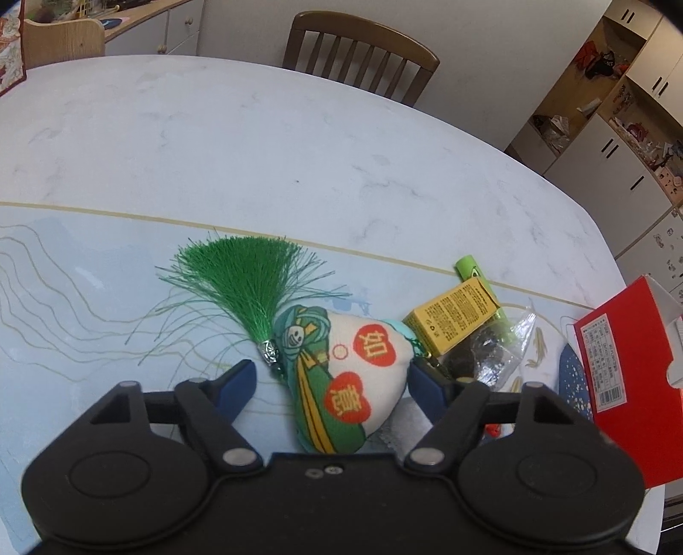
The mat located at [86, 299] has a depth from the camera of 0.148 metres.
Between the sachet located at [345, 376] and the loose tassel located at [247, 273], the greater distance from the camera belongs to the loose tassel.
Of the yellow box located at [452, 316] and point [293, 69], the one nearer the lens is the yellow box located at [452, 316].
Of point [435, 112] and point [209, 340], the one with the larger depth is point [435, 112].
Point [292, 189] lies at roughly 0.244 metres from the camera.
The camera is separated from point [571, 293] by 0.321 metres.
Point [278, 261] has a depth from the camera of 0.206 metres.
